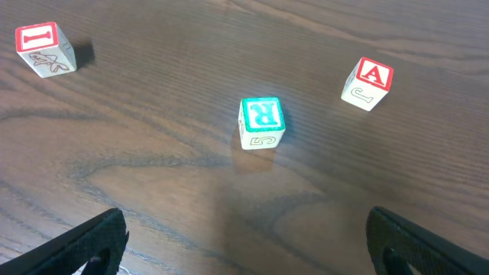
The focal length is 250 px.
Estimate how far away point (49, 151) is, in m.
0.187
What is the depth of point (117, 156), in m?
0.190
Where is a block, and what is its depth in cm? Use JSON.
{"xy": [44, 49], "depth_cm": 19.5}
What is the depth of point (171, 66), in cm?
23.5
